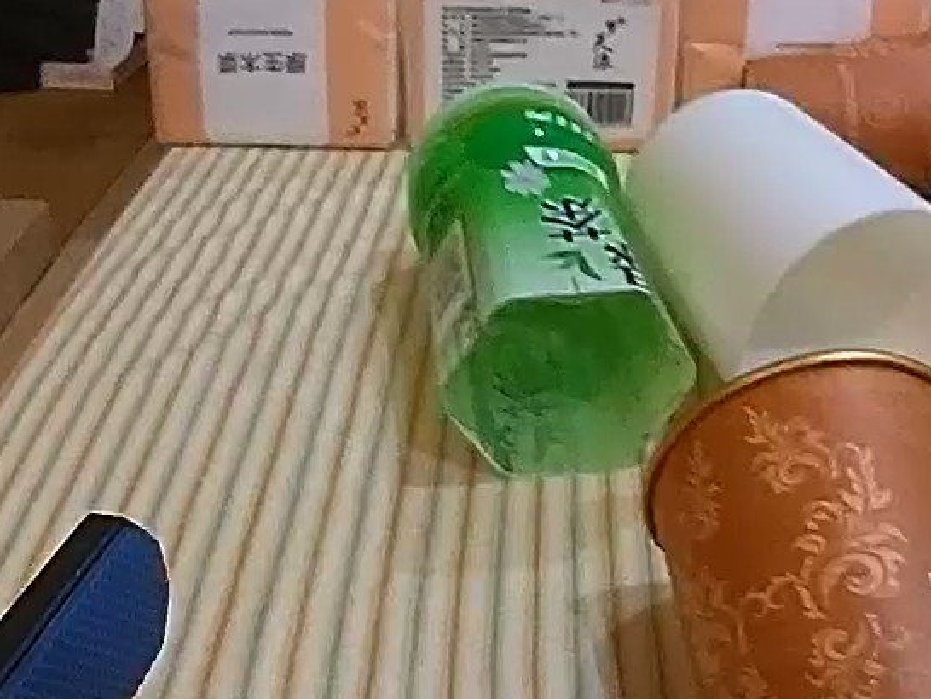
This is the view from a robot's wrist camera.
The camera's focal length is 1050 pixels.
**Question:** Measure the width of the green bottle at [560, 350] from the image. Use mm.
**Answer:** Something like 53 mm.

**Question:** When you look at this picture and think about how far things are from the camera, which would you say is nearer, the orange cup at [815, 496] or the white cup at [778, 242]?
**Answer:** The orange cup, I think.

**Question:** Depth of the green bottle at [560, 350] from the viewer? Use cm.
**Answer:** Around 24.6 cm.

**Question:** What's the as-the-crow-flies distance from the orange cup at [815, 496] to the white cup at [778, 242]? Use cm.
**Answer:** About 8.9 cm, straight-line.

